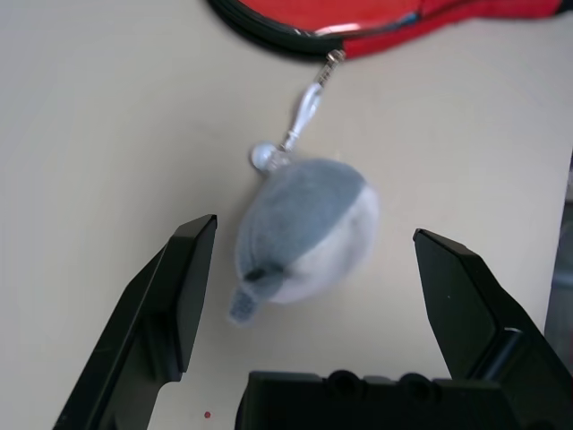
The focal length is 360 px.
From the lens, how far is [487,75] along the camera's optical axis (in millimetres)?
255

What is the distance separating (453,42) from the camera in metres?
0.258

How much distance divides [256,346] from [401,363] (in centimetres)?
10.5

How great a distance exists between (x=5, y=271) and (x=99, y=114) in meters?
0.136

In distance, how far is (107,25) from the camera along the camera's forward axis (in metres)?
0.261

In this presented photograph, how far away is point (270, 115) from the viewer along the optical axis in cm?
25.5

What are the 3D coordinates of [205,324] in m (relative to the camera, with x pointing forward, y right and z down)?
(0.261, -0.060, 0.080)

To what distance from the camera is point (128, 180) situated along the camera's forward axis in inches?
10.04

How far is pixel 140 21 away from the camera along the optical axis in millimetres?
261

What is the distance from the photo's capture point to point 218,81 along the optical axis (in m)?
0.258

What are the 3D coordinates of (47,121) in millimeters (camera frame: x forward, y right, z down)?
(257, -175, -70)

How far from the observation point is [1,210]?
260 mm

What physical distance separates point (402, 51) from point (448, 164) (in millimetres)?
90

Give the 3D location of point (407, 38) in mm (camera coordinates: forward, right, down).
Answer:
(254, 88, -129)

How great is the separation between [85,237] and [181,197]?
76 millimetres

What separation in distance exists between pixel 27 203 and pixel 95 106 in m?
0.088

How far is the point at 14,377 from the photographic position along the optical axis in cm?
25.4

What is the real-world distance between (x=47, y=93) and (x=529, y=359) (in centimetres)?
31.6
